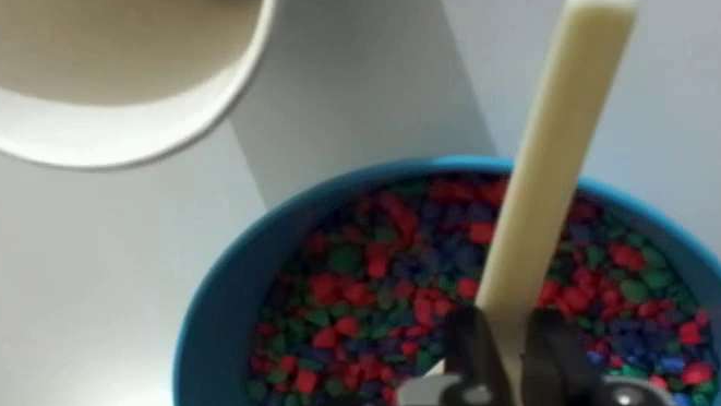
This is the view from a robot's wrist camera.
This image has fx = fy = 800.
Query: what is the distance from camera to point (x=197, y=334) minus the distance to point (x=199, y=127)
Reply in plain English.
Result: Point (x=197, y=334) is 8.3 centimeters farther back.
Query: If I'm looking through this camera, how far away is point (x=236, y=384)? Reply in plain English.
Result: Around 26.1 centimeters.
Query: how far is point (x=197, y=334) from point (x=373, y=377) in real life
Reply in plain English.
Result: It comes to 6.3 centimeters.
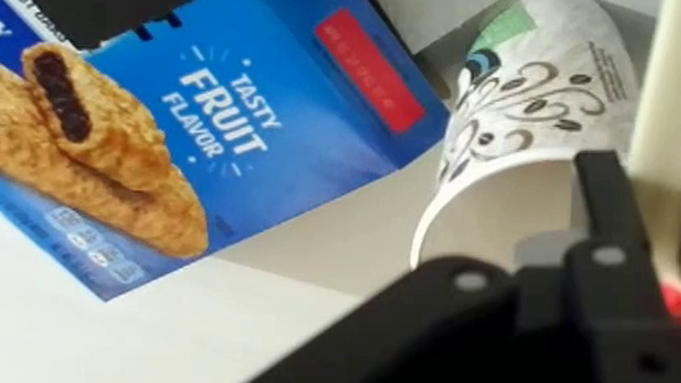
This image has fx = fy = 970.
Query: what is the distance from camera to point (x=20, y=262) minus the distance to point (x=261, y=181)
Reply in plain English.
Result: Point (x=20, y=262) is 10.3 centimeters farther back.
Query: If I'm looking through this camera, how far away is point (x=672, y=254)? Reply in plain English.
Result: Around 16.2 centimeters.
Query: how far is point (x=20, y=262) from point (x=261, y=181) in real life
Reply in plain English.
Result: It comes to 15.8 centimeters.
